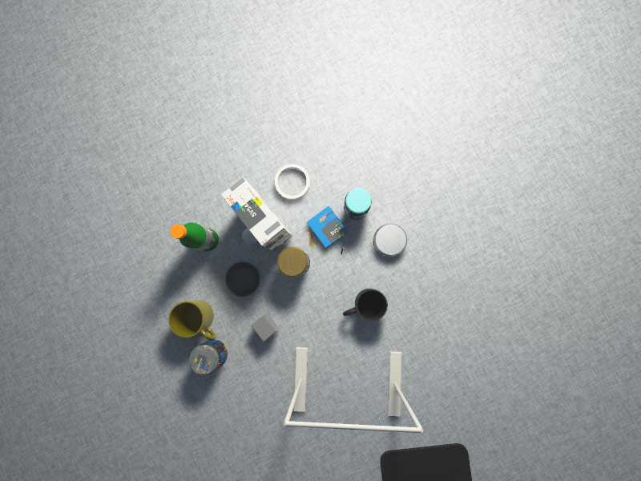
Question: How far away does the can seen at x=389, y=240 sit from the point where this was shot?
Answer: 114.1 centimeters or so.

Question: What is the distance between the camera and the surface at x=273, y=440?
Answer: Its depth is about 114.5 centimeters.

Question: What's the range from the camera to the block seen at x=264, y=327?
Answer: It's roughly 111.1 centimeters from the lens.

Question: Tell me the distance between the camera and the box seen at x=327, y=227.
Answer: The depth is 115.9 centimeters.

